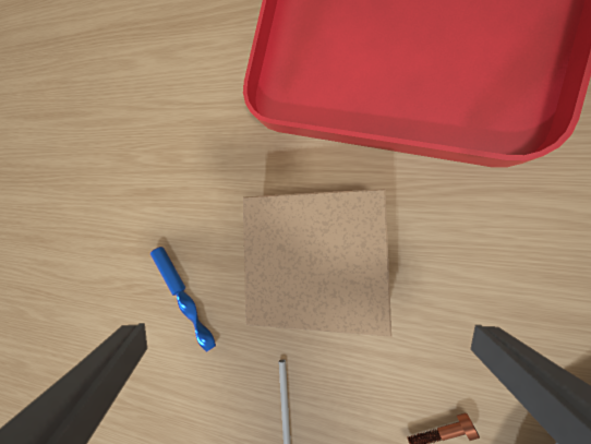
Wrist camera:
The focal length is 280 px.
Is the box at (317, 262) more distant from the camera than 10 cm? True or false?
True

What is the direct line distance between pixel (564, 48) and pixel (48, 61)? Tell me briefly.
The distance of pixel (564, 48) from pixel (48, 61) is about 38.2 cm.

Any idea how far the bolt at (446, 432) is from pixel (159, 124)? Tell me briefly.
The bolt at (446, 432) and pixel (159, 124) are 27.2 cm apart.

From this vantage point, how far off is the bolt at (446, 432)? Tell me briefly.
The depth at the bolt at (446, 432) is 16.1 cm.

